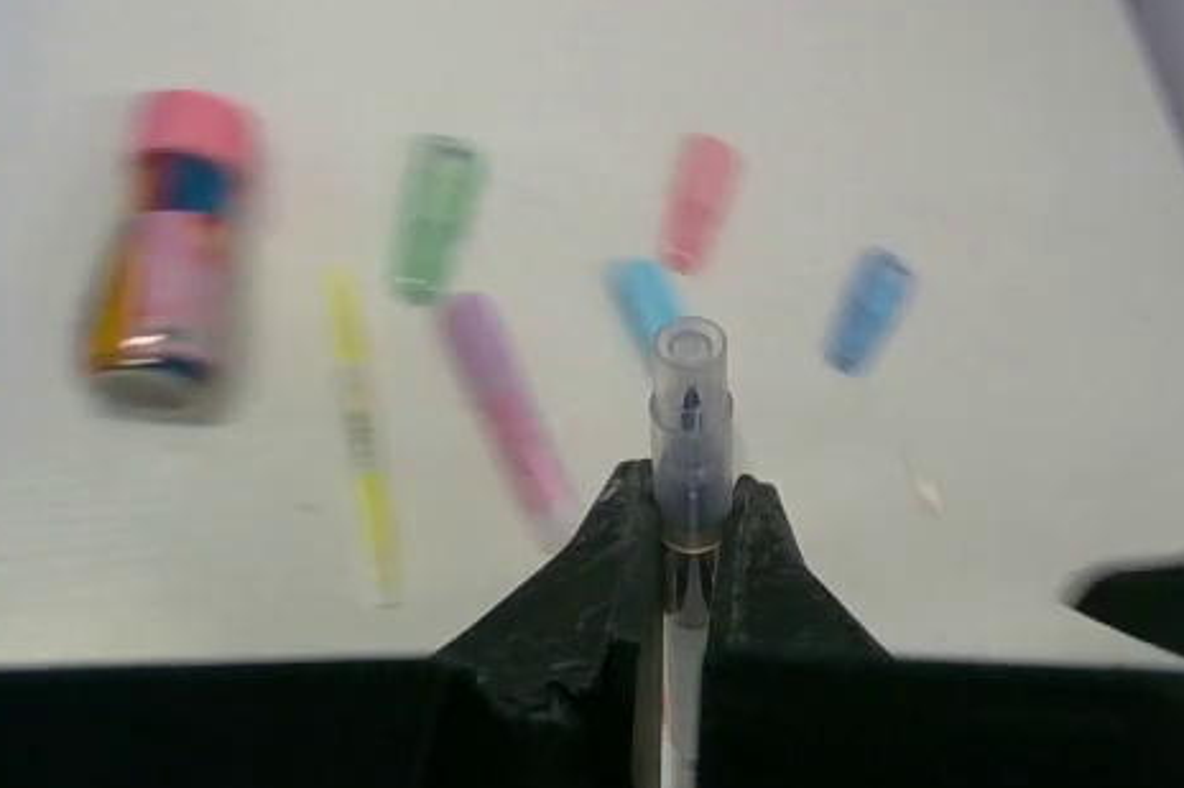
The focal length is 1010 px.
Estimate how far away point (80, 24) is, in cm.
42.0
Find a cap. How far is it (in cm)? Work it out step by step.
Position in the image: (185, 121)
Opposite edges: (138, 115), (255, 141)
Apparent size = sqrt((255 - 138)^2 + (141 - 115)^2) = 120 px
Physical size ≈ 4.8 cm
Distance = focal length * physical size / apparent size = 1010 * 4.8 / 120 = 40.4 cm
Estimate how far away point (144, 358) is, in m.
0.34
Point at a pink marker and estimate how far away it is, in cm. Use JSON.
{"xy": [705, 167], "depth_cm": 55.8}
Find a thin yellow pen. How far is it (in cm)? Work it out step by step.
Position in the image: (343, 289)
Opposite edges: (338, 268), (389, 603)
Apparent size = sqrt((389 - 338)^2 + (603 - 268)^2) = 339 px
Physical size ≈ 14.7 cm
Distance = focal length * physical size / apparent size = 1010 * 14.7 / 339 = 43.8 cm
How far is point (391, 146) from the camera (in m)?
0.47
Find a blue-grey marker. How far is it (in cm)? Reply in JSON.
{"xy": [876, 299], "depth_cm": 58.1}
